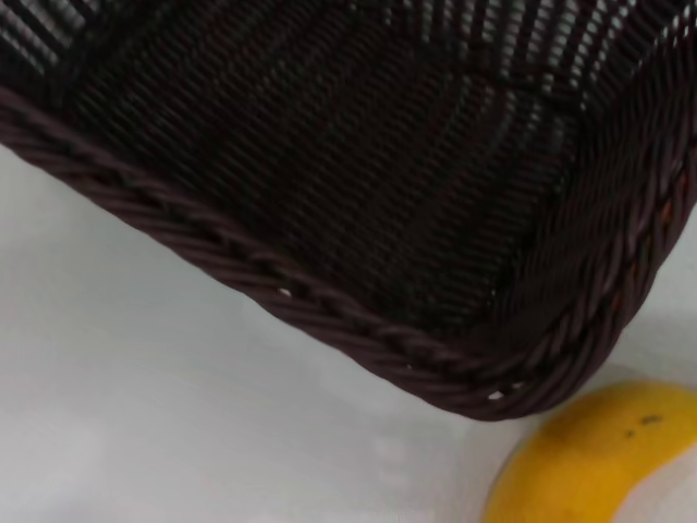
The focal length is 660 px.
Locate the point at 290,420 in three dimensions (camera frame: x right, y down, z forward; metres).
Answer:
(-0.029, 0.070, 0.296)

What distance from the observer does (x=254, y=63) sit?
0.36 metres

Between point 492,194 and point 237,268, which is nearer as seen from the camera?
point 237,268

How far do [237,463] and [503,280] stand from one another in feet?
0.48

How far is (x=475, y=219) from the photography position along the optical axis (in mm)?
323

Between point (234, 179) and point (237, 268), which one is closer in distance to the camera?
point (237, 268)

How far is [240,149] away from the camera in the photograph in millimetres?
337

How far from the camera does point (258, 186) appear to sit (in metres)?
0.33

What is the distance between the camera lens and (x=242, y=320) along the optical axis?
1.024 feet

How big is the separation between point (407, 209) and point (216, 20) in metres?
0.15

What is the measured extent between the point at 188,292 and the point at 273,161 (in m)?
0.08

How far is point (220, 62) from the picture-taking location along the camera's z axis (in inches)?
14.11

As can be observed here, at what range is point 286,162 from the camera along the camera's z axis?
1.097ft

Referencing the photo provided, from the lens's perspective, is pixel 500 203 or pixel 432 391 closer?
pixel 432 391

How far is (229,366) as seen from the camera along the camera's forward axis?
304 mm

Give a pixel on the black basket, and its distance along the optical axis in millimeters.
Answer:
(359, 163), 335 millimeters

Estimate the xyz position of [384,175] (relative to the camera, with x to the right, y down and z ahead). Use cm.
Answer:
(1.5, -4.4, 33.3)

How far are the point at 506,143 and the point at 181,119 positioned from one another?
0.554 ft

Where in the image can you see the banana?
(594, 458)
